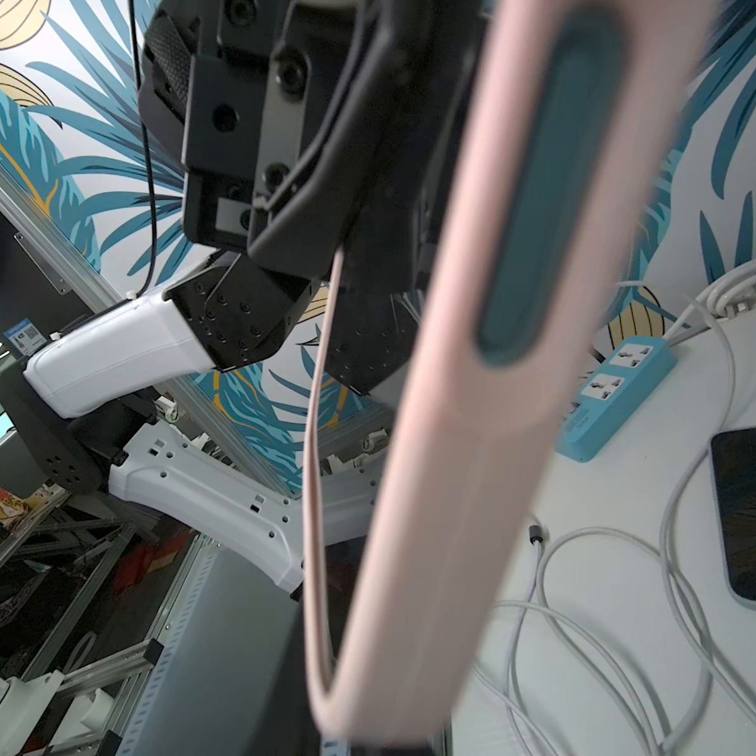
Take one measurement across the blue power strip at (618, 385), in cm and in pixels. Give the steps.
Physical size ≈ 16.7 cm
Edge pixels: (560, 453), (660, 338)
Size in pixels = sqrt((660 - 560)^2 + (453 - 338)^2) = 152 px
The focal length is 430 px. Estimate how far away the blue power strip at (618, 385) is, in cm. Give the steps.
Distance from the camera = focal length * physical size / size in pixels = 430 * 16.7 / 152 = 47.2 cm
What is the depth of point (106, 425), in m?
0.369
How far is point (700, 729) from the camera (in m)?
0.270
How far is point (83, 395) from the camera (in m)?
0.335
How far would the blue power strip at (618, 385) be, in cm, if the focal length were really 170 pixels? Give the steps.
Distance from the camera = focal length * physical size / size in pixels = 170 * 16.7 / 152 = 18.7 cm
